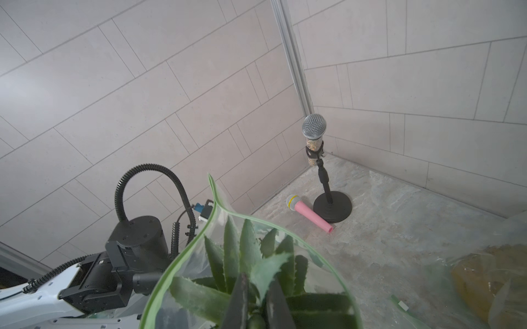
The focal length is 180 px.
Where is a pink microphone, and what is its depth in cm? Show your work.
Location: (295, 203)
Edges: (288, 197), (328, 232)
Apparent span = √((328 − 288)² + (232 − 197)²) = 53 px
Physical span ≈ 16.6 cm
Distance = focal length × physical span ÷ apparent span = 180 × 16.6 ÷ 53 = 56.4 cm
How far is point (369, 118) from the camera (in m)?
0.543
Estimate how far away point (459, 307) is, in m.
0.329
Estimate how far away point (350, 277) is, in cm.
43.8
